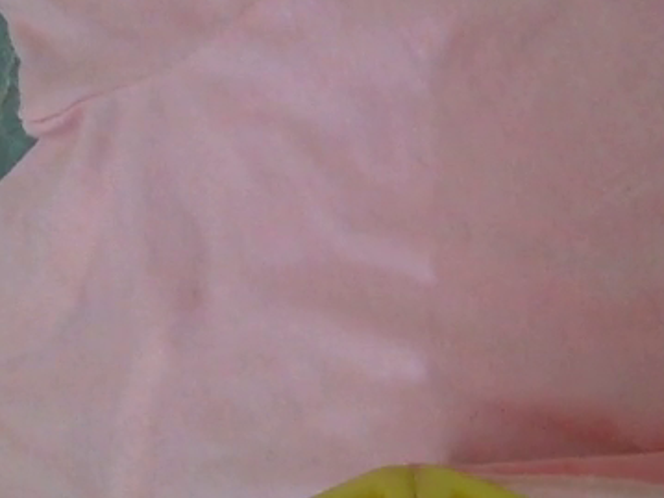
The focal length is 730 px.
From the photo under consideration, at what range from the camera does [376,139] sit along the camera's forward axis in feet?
0.51

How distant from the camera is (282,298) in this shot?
181 millimetres

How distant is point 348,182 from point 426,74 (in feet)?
0.10

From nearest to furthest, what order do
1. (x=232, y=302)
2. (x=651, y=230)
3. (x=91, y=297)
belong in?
1. (x=651, y=230)
2. (x=232, y=302)
3. (x=91, y=297)

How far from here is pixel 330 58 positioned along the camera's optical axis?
16.0 cm

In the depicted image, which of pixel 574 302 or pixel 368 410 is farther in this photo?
pixel 368 410

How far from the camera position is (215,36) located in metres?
0.18

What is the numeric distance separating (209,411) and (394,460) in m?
0.06

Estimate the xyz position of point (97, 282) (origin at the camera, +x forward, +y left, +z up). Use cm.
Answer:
(23.4, 7.2, -1.0)

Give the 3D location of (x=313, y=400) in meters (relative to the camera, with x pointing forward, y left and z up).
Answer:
(0.178, 0.004, -0.037)

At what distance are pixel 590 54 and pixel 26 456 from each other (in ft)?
0.81

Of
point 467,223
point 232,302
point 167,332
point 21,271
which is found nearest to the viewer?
point 467,223

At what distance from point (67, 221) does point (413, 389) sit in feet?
0.45

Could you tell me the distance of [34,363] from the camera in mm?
267

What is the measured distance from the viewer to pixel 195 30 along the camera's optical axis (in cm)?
18.8

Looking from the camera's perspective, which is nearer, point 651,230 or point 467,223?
point 651,230

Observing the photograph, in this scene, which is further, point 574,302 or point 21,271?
point 21,271

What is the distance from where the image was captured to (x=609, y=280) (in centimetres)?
12.5

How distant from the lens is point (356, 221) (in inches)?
6.36

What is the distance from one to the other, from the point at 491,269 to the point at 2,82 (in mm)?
193

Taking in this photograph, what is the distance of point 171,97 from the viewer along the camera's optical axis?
7.80 inches

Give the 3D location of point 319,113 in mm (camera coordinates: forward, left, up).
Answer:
(164, 3, 31)

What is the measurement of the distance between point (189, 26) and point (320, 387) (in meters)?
0.10
